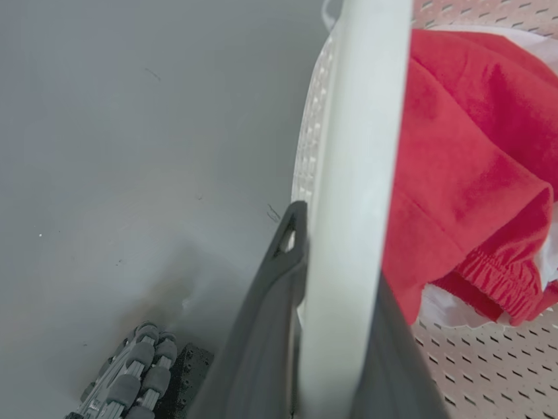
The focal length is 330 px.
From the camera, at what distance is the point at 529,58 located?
13.6 centimetres

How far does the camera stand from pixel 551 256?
166mm

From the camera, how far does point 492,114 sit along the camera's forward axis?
0.466 ft

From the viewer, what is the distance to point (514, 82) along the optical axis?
13.4 cm

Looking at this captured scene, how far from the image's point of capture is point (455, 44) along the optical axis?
0.132 metres

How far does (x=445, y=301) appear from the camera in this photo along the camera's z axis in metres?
0.193
